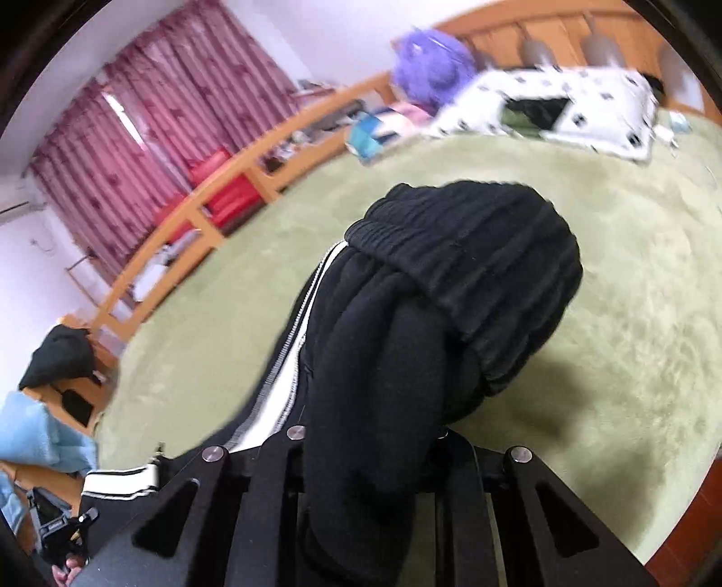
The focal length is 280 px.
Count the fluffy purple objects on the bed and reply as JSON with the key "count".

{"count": 1}

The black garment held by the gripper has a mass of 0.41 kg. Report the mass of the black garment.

0.41 kg

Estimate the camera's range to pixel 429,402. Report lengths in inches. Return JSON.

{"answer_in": 2.6}

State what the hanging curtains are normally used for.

covering a window

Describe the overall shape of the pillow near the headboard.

roughly rectangular

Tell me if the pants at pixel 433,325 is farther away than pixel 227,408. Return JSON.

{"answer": false}

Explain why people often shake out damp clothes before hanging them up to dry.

Shaking them out helps remove wrinkles and lets them dry more evenly.

